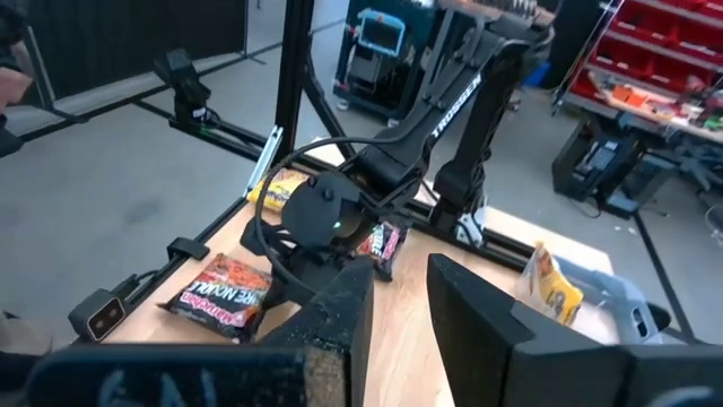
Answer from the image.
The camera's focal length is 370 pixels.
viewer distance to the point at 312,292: 400 mm
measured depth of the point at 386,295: 600 mm
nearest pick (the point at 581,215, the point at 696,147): the point at 581,215
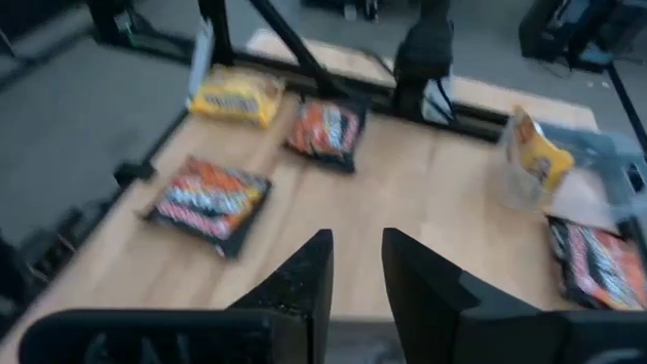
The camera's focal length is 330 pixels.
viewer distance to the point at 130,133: 1624 mm
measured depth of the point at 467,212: 503 mm
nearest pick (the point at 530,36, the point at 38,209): the point at 38,209
